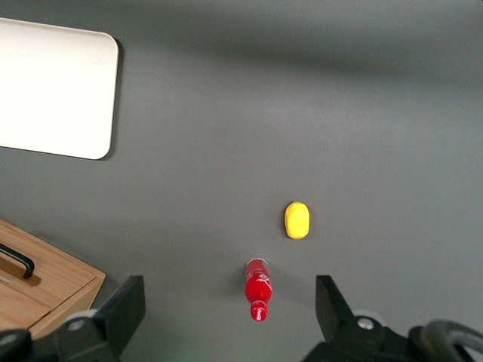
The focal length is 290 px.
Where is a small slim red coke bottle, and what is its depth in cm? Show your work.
Location: (257, 286)
Endpoints: (245, 290), (271, 290)
Size in pixels = 271 - 245 = 26 px
Real size ≈ 4.8 cm
Distance from the camera = focal length · real size / size in pixels = 290 · 4.8 / 26 = 53.5 cm
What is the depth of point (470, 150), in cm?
63.1
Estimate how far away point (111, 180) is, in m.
0.644
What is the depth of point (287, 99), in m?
0.621
